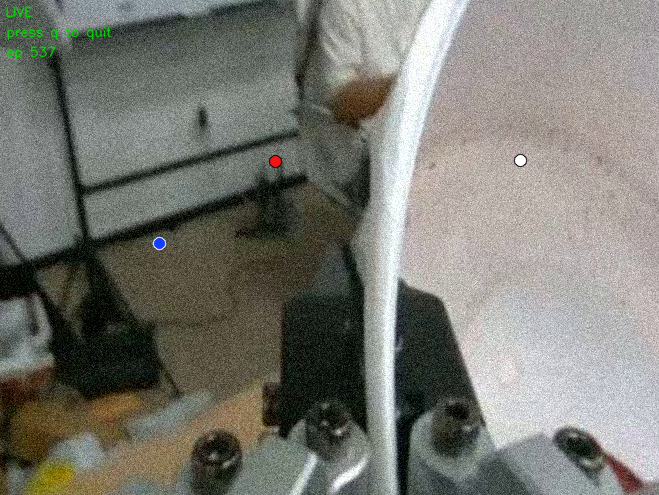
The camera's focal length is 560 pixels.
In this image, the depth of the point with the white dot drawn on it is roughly 0.22 meters.
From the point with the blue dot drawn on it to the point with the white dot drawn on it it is 2.69 meters.
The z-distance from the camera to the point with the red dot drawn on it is 3.07 meters.
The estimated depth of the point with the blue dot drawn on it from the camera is 2.75 meters.
